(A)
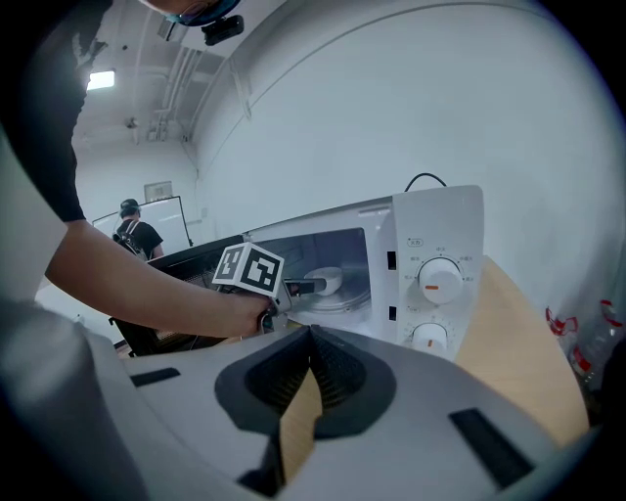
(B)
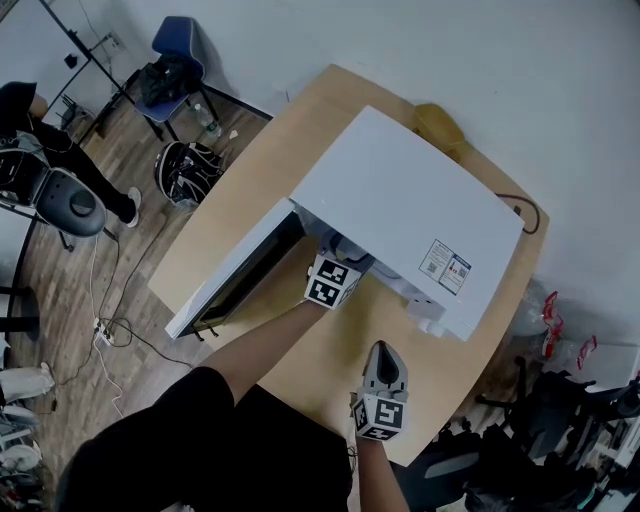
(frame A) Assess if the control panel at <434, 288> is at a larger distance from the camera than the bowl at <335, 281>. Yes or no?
no
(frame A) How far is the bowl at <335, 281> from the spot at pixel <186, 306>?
~11.4 inches
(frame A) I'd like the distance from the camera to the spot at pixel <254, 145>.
~37.8 inches
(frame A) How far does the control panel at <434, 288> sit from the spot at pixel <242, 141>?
~60.1 inches
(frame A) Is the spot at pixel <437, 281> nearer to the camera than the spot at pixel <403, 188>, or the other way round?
the spot at pixel <437, 281>
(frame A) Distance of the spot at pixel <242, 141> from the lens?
~40.7 inches
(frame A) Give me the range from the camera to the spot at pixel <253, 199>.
~44.7 inches
